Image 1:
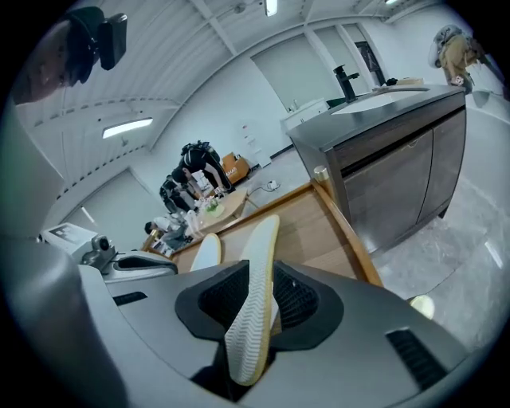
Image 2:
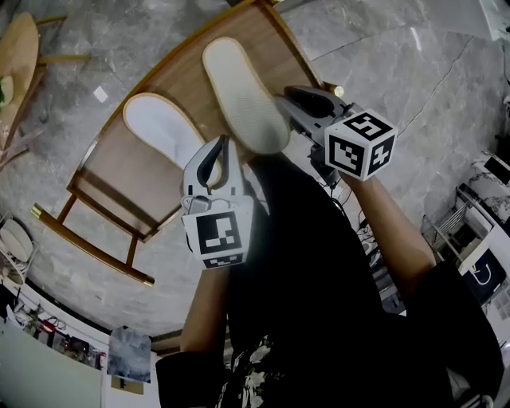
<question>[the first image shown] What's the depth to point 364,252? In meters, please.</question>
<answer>0.10 m.</answer>
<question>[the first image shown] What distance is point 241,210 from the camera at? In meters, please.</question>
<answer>1.12 m.</answer>
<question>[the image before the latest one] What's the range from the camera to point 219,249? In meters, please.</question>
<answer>0.28 m.</answer>
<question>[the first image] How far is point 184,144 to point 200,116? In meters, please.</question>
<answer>0.94 m.</answer>
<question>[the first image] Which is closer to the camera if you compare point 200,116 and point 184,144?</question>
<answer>Point 200,116.</answer>
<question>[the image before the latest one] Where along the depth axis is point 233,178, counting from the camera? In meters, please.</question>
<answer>2.92 m.</answer>
